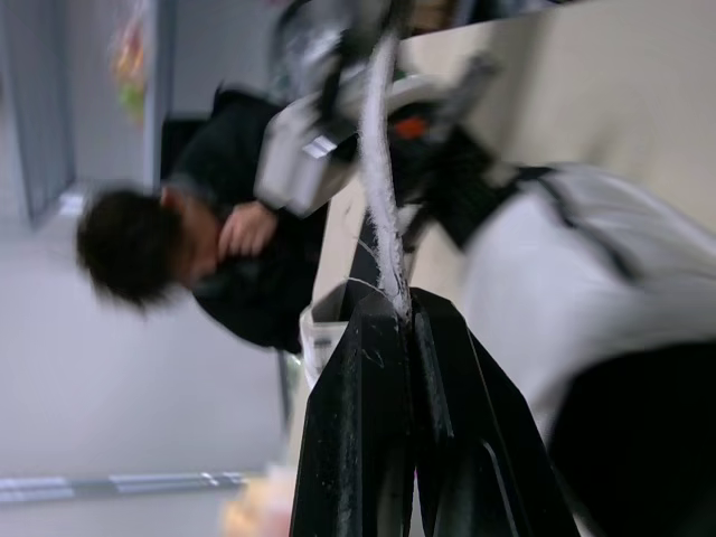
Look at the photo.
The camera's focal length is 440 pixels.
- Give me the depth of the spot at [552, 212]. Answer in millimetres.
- 158 millimetres
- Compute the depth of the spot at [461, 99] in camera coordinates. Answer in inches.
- 7.9 inches
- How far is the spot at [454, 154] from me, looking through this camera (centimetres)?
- 22.2 centimetres
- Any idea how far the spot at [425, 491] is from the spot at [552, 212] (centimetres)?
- 12.5 centimetres
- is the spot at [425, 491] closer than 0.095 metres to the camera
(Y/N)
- Y
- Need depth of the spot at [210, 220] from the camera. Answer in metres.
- 0.871 metres
